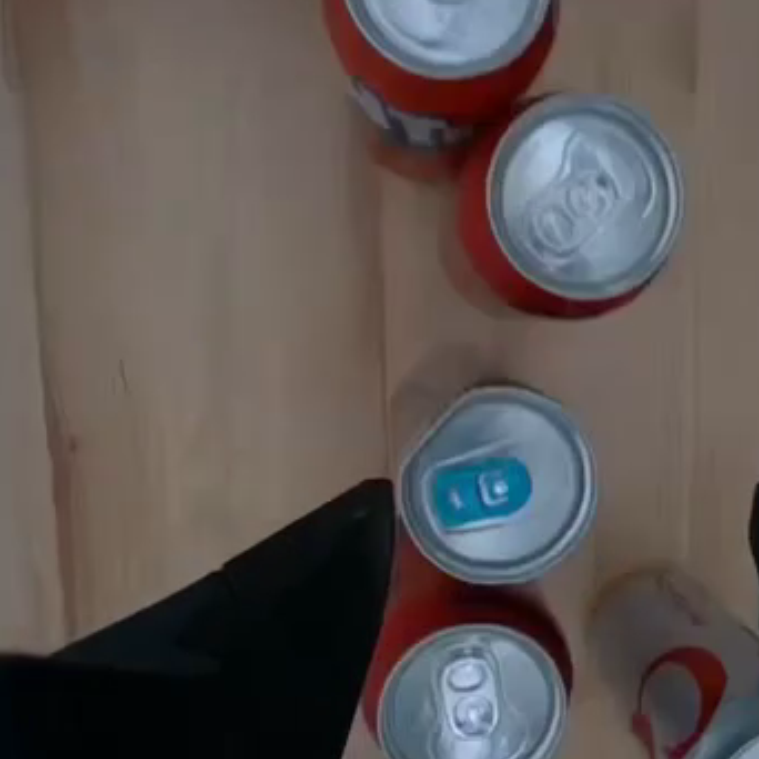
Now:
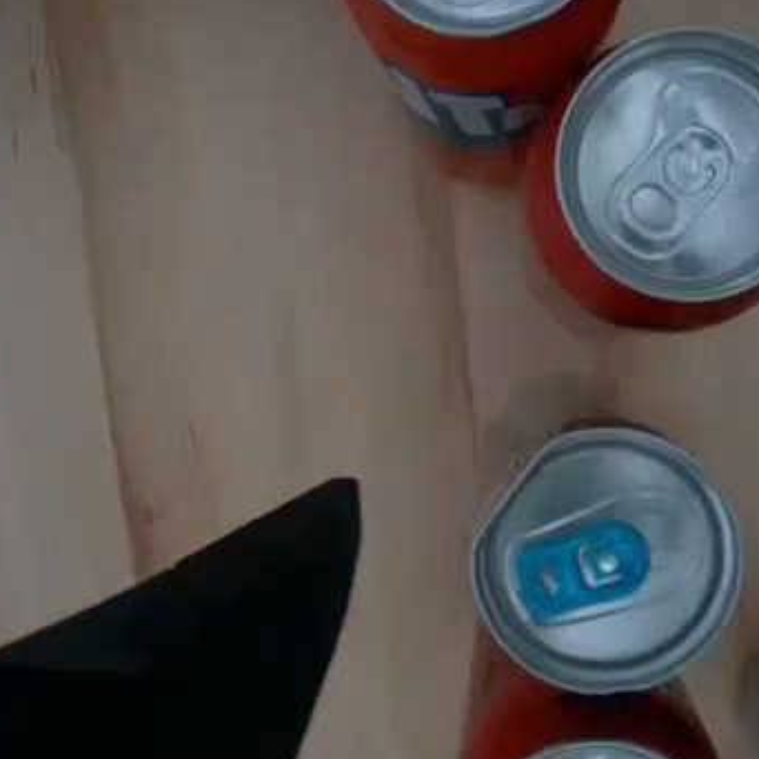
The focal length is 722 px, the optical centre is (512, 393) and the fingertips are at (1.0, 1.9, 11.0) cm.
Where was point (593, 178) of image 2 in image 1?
[514, 198]
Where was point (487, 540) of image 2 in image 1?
[412, 465]
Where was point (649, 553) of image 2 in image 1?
[531, 483]
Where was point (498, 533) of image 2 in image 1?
[420, 460]
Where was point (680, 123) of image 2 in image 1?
[582, 164]
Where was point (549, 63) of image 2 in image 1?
[486, 103]
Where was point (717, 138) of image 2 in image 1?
[608, 179]
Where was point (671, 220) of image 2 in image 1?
[569, 236]
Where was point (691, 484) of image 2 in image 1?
[566, 436]
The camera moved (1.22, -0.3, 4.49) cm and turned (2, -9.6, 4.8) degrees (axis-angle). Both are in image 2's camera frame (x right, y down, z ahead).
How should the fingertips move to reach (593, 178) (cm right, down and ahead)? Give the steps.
In image 1: (514, 198)
Lens distortion: small
Corrected for the turn = (514, 198) rotated by (-2, 9.6, -4.8) degrees = (620, 218)
Disparity in y = 218 - 178 = 40 px
Pixels from centre = 218 - 393 = -175 px
Depth = (focal length × move down - pixels from centre × move ahead) / disparity = (722 × (-0.3) - (-175) × 4.49) / 40 = (-216.6 - (-785.75)) / 40 = 569.15 / 40 = 14.2 cm
Right of the camera = (x - centre x) × depth / focal length = (593 - 512) × 14.2 / 722 = 1.6 cm
Down from the camera = (y - centre y) × depth / focal length = (178 - 393) × 14.2 / 722 = -4.2 cm
Offset = (right, down, depth) - fingertips = (1.6, -4.2, 14.2) - (1.0, 1.9, 11.0) = (0.6, -6.1, 3.2) cm
Between the fingers? no
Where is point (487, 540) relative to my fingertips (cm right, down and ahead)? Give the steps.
In image 1: (412, 465)
Lens distortion: small
Corrected for the turn = (412, 465) rotated by (-2, 9.6, -4.8) degrees = (541, 493)
Disparity in x = 541 - 487 = 54 px
Pixels from centre = 541 - 512 = 29 px
Depth = (focal length × move right - pixels from centre × move ahead) / disparity = (722 × 1.22 - 29 × 4.49) / 54 = (880.84 - 130.21) / 54 = 750.63 / 54 = 13.9 cm
Right of the camera = (x - centre x) × depth / focal length = (487 - 512) × 13.9 / 722 = -0.5 cm
Down from the camera = (y - centre y) × depth / focal length = (540 - 393) × 13.9 / 722 = 2.8 cm
Offset = (right, down, depth) - fingertips = (-0.5, 2.8, 13.9) - (1.0, 1.9, 11.0) = (-1.5, 0.9, 2.9) cm
Between the fingers? no
